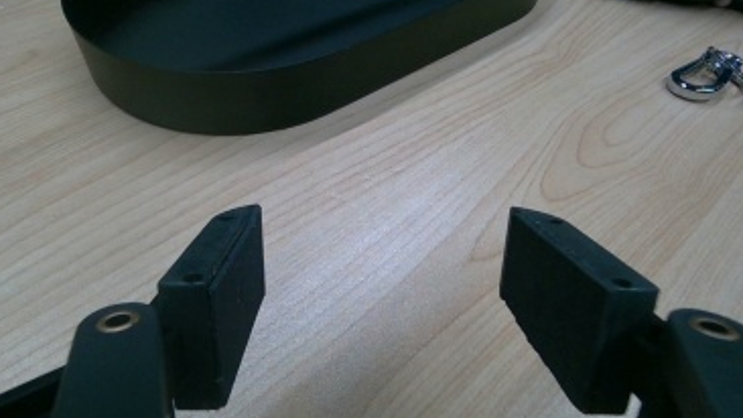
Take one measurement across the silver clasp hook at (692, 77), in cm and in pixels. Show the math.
Real size ≈ 3.9 cm
Edge pixels: (666, 84), (741, 66)
Size in the image = √((741 − 666)² + (84 − 66)²) = 77 px
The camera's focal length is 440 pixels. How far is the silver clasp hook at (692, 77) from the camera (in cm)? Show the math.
Distance from the camera = focal length × real size / size in the image = 440 × 3.9 / 77 = 22.3 cm
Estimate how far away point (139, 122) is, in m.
0.19
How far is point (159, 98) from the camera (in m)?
0.17
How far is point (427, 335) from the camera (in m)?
0.14
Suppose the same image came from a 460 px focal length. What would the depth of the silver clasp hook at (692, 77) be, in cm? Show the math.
Distance from the camera = focal length × real size / size in the image = 460 × 3.9 / 77 = 23.3 cm
